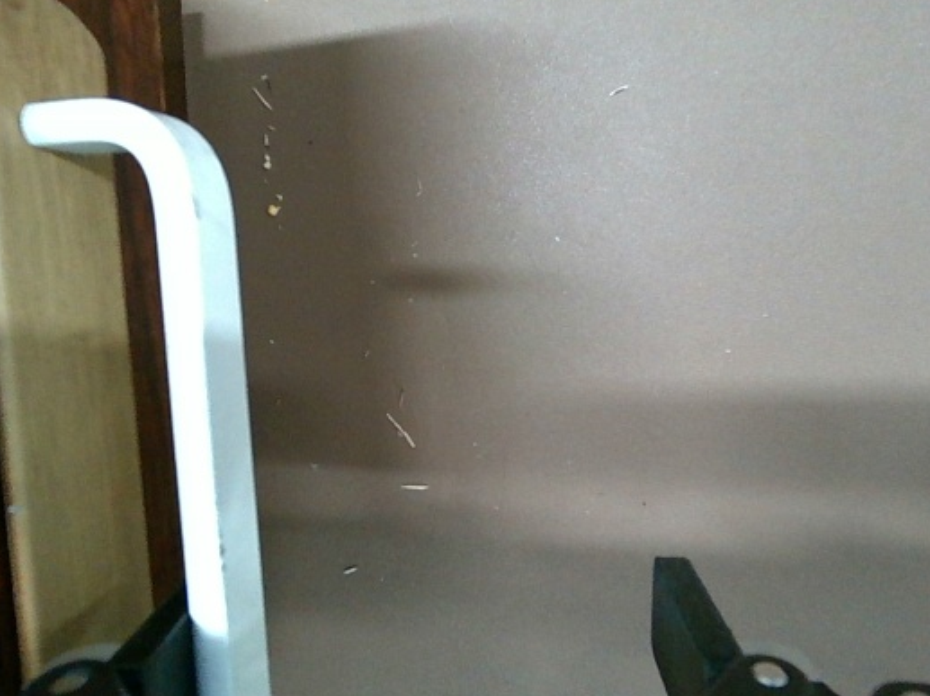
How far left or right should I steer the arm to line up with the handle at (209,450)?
Left by 3.8 centimeters.

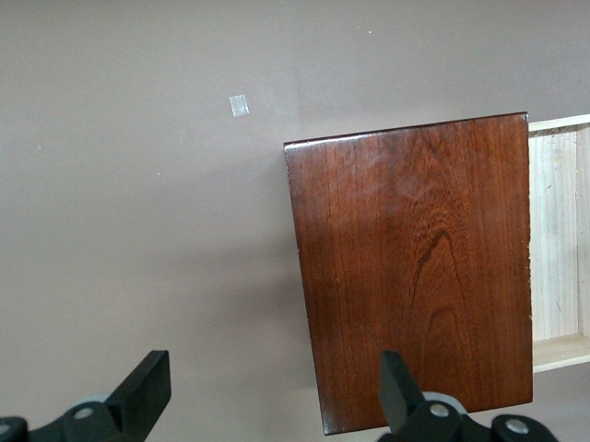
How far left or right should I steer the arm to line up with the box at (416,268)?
Right by 13.9 centimeters.

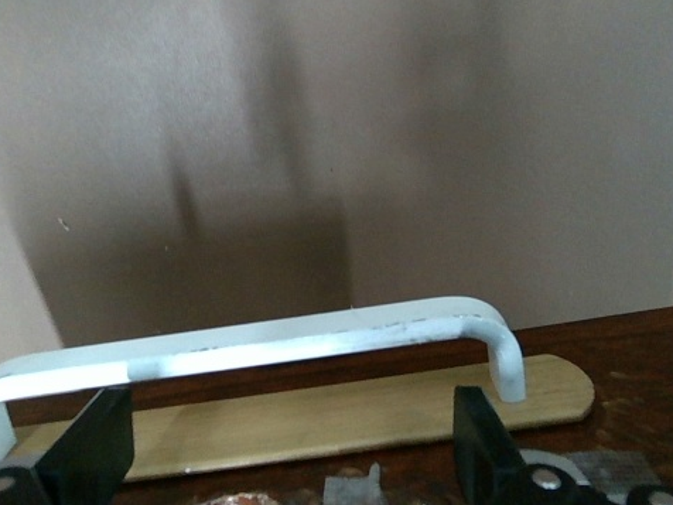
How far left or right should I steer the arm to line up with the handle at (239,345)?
Left by 1.5 centimeters.

